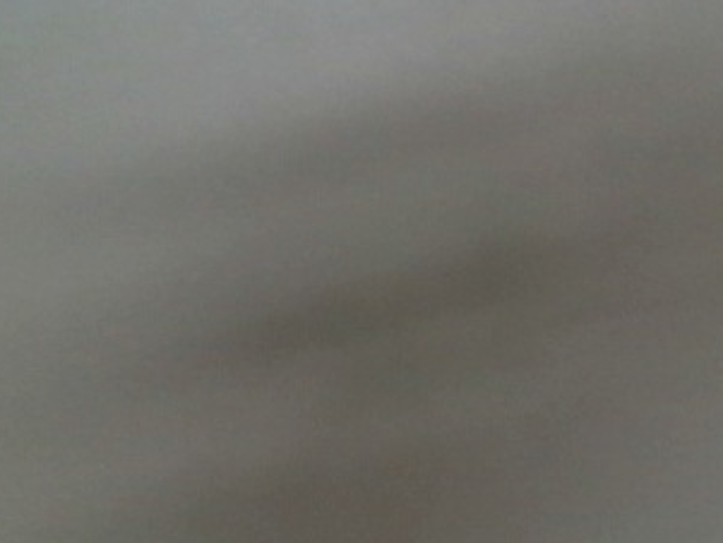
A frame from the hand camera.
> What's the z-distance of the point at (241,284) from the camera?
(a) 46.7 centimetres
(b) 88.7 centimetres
a
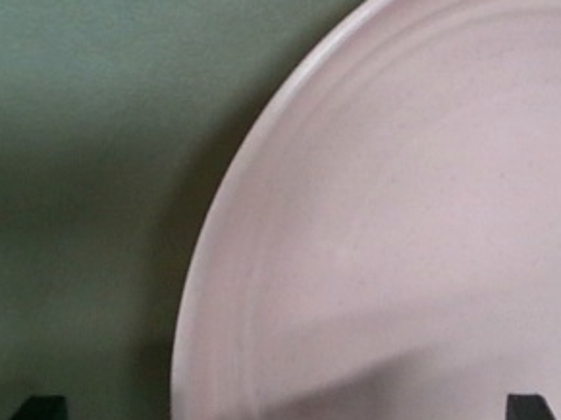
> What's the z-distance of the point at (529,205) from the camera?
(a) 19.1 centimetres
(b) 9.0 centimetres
a
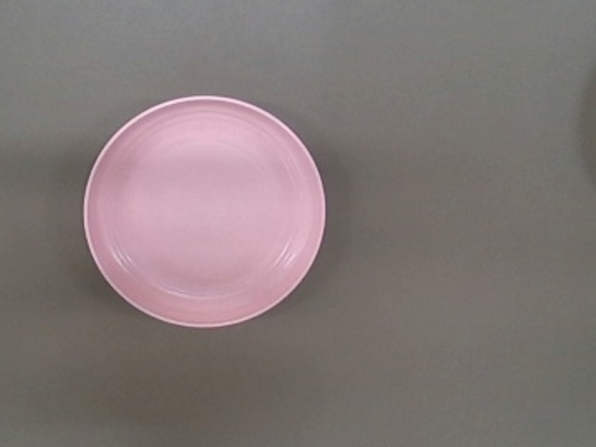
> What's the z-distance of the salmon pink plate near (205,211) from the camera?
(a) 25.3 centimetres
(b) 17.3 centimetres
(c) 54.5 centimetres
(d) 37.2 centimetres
c
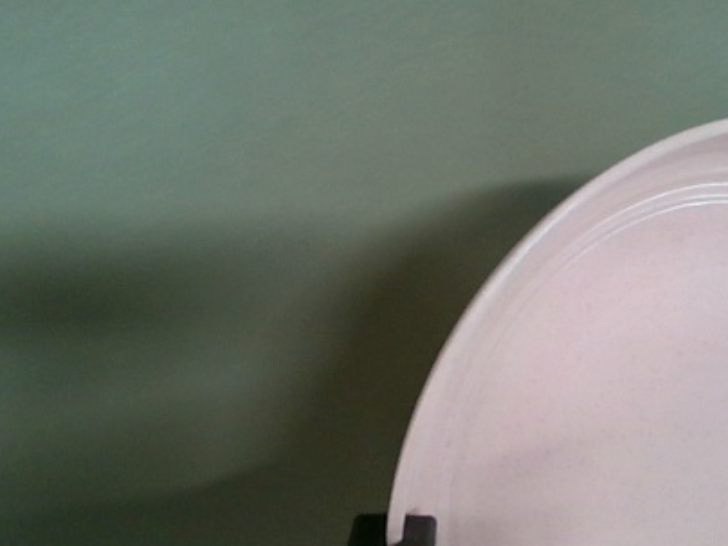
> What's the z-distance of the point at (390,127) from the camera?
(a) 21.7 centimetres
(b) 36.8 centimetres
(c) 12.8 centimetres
a
